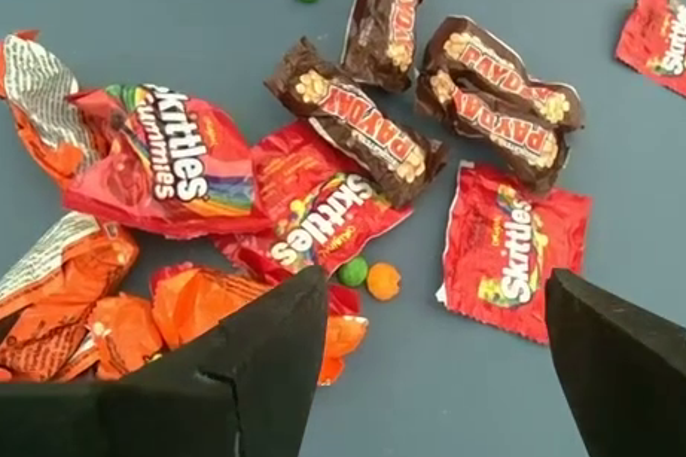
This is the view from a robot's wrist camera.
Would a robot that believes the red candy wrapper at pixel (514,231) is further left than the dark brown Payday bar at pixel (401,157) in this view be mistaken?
Yes.
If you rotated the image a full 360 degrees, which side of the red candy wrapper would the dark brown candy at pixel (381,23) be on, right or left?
Left.
